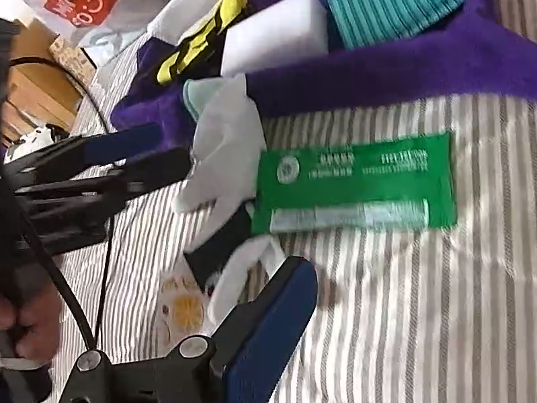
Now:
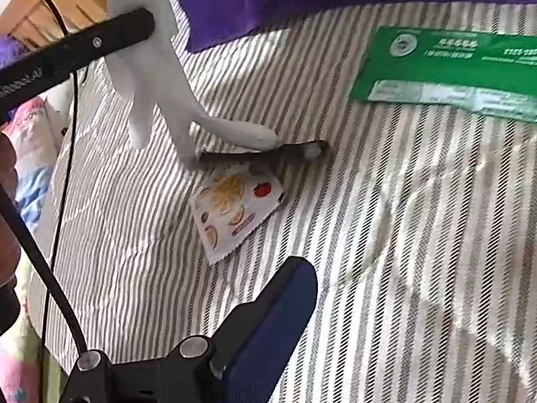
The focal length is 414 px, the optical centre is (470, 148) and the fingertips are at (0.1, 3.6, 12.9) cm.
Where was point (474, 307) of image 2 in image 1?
out of view
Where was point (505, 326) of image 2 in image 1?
out of view
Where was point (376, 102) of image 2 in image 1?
[275, 233]
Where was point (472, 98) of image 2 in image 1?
[361, 213]
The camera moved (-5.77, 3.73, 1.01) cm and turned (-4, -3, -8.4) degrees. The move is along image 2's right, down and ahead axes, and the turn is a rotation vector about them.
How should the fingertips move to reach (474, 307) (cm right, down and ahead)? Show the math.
In image 1: out of view, so can't triangulate
Estimated depth ~ 17.2 cm
Right of the camera ~ 0.1 cm
Down from the camera ~ 7.0 cm
Offset = (right, down, depth) - fingertips = (0.1, 7.0, 17.2) - (0.1, 3.6, 12.9) = (0.0, 3.4, 4.3) cm
Would the fingertips close on that exact spot? no
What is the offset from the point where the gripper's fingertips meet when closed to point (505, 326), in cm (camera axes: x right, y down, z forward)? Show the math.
In image 1: out of view, so can't triangulate
Estimated depth ~ 16.6 cm
Right of the camera ~ 1.5 cm
Down from the camera ~ 7.7 cm
Offset = (right, down, depth) - fingertips = (1.5, 7.7, 16.6) - (0.1, 3.6, 12.9) = (1.4, 4.1, 3.7) cm
Would the fingertips close on that exact spot? no
